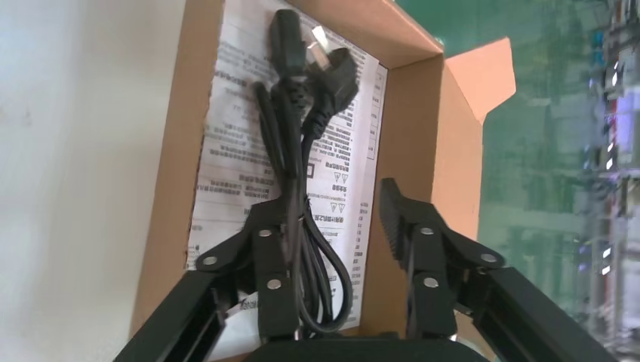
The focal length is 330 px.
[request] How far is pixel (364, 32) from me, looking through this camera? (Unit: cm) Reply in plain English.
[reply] Somewhere near 22.8 centimeters.
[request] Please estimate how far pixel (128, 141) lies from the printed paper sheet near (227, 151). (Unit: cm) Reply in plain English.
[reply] Approximately 4.8 centimeters.
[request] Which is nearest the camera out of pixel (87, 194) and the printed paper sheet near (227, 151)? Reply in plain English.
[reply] Pixel (87, 194) is the nearer one.
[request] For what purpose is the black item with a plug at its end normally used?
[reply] It is normally used to supply electrical power to a device from a mains outlet.
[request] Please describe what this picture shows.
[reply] The picture shows a black gripper over an open cardboard box that contains a bundled black power cable lying on printed paper, with a pale surface to the left and a green floor to the right.
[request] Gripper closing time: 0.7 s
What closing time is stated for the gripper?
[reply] The stated gripper closing time is 0.7 s.
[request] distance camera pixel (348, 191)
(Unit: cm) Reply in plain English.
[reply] Depth: 24.6 centimeters.
